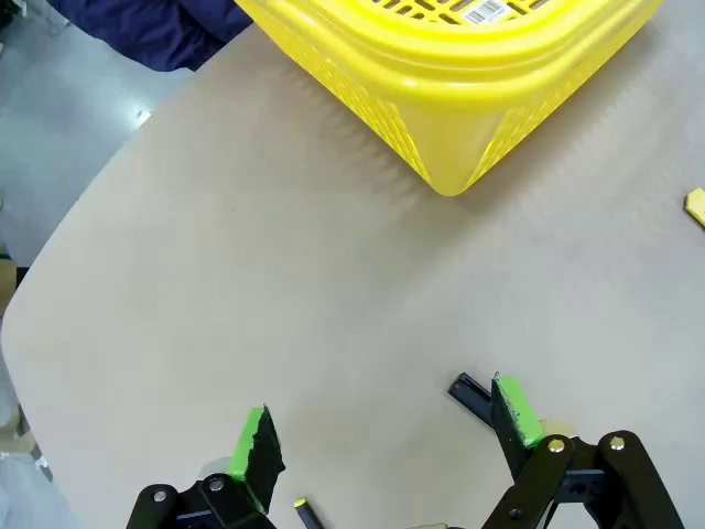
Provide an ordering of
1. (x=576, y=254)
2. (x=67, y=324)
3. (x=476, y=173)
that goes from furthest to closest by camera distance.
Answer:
(x=67, y=324)
(x=576, y=254)
(x=476, y=173)

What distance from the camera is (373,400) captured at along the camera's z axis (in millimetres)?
247

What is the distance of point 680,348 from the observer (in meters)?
0.212

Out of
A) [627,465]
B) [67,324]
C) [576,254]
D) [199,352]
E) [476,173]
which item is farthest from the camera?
[67,324]

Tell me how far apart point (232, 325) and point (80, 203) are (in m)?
0.210

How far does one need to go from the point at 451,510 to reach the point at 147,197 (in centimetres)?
33.1

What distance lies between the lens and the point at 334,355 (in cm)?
25.4

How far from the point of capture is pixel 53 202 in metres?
1.499

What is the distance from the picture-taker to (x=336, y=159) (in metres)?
0.268

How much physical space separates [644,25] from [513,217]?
0.246 metres

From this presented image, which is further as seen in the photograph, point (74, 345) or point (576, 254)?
point (74, 345)

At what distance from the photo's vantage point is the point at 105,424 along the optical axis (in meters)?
0.283

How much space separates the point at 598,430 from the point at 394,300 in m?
0.164

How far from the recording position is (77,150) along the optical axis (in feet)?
4.917

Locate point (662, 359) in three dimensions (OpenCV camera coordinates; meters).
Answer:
(0.208, 0.052, 0.214)

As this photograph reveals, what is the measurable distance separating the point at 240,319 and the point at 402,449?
140 millimetres

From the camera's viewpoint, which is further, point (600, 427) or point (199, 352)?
point (199, 352)

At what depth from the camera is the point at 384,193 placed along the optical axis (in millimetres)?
259

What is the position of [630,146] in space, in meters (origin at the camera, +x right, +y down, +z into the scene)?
(0.198, -0.101, 0.231)

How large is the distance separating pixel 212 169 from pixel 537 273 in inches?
9.70

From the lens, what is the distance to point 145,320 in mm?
283

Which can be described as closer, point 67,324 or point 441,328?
point 441,328

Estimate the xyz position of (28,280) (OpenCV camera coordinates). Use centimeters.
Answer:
(-35.1, -0.4, 31.8)
